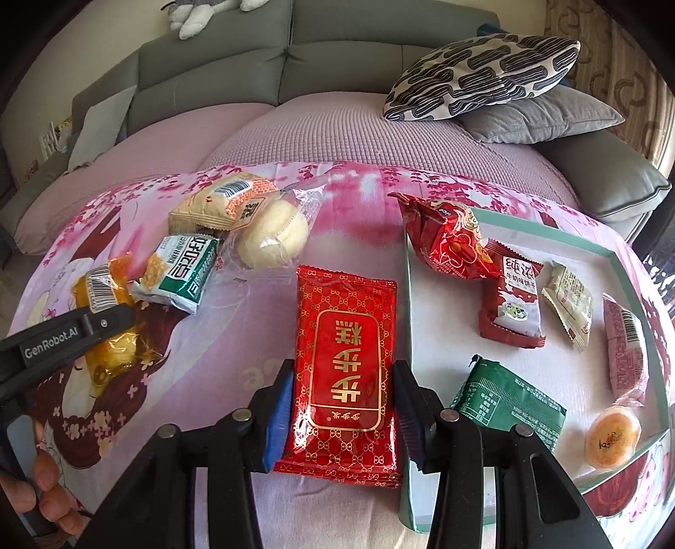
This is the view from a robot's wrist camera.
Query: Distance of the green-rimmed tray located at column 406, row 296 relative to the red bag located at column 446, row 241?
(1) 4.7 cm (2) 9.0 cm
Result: (1)
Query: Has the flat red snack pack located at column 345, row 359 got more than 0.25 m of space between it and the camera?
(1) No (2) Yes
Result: (1)
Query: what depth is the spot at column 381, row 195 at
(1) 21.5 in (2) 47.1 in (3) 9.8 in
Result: (3)
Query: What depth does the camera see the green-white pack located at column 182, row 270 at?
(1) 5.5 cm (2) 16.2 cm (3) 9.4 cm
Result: (2)
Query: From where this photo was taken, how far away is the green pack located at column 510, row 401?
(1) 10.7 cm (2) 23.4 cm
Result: (1)
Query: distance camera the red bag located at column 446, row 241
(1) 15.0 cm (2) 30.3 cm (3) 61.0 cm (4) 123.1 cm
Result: (1)
